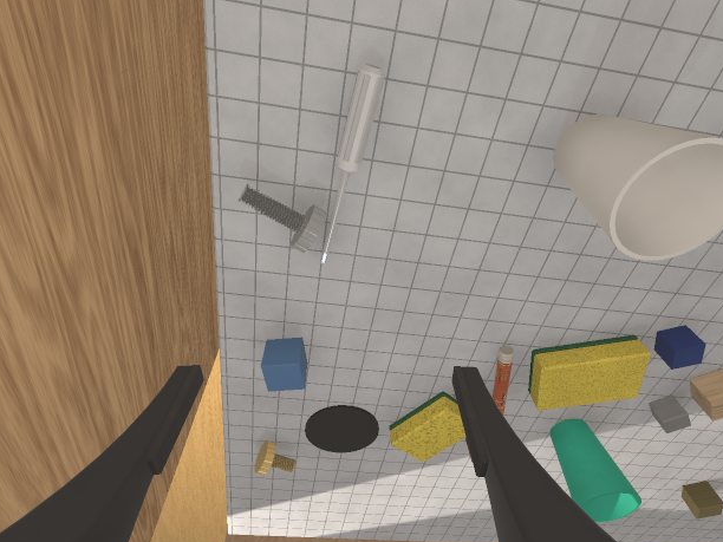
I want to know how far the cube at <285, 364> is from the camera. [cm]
From the lens, the cube at <285, 364> is about 38.2 centimeters away.

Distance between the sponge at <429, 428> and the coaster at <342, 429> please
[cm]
From the sponge at <429, 428> to the coaster at <342, 429> it is 10.8 centimeters.

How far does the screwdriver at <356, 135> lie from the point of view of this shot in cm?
Relative to the camera, the screwdriver at <356, 135> sits at a depth of 28.4 centimeters.

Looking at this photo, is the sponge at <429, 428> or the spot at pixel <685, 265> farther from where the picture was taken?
Between the sponge at <429, 428> and the spot at pixel <685, 265>, the greater distance from the camera belongs to the sponge at <429, 428>.

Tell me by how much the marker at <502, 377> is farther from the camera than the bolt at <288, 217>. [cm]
The depth of the marker at <502, 377> minus the depth of the bolt at <288, 217> comes out to 12.7 centimeters.

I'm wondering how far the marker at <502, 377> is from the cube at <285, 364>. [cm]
As the crow flies, the cube at <285, 364> to the marker at <502, 377> is 23.4 centimeters.

